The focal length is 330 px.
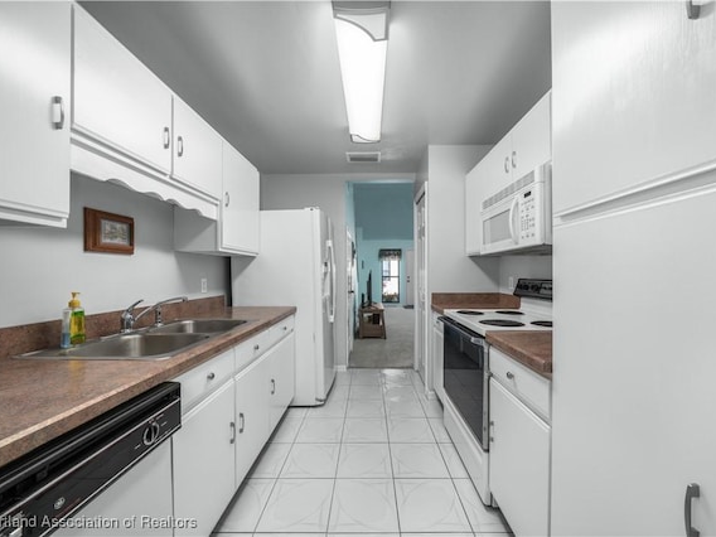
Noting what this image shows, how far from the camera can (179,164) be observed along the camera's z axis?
174 centimetres

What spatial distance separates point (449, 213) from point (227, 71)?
83.6 inches

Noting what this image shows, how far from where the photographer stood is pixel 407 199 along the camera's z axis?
8.15 meters

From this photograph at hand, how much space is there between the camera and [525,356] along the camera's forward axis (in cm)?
121

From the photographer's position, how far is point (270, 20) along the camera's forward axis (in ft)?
5.36

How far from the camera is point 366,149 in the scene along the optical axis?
11.0 feet

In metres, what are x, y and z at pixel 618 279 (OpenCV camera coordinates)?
(0.64, 0.03, 0.78)

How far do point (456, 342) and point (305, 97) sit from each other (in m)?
1.96

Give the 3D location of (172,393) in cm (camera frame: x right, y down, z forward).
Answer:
(-59, 40, 109)

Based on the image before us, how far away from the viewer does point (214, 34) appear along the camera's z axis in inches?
68.4

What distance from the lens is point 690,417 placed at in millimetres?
597

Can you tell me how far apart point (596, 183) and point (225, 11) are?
1.75 metres

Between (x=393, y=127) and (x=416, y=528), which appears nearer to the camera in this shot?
(x=416, y=528)

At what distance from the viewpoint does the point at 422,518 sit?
1.60 m

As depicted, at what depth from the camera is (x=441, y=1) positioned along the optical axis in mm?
1507

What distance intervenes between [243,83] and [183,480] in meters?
2.19

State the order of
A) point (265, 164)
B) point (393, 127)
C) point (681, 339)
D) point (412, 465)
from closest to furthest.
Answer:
point (681, 339)
point (412, 465)
point (393, 127)
point (265, 164)

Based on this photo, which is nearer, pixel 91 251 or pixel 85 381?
pixel 85 381

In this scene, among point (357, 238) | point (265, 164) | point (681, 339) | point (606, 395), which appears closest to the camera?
point (681, 339)

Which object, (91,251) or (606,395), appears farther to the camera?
(91,251)

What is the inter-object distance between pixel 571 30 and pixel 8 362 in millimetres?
2107

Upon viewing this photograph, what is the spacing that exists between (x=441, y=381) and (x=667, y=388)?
2.12m

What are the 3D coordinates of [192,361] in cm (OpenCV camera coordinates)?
(-60, 34, 124)
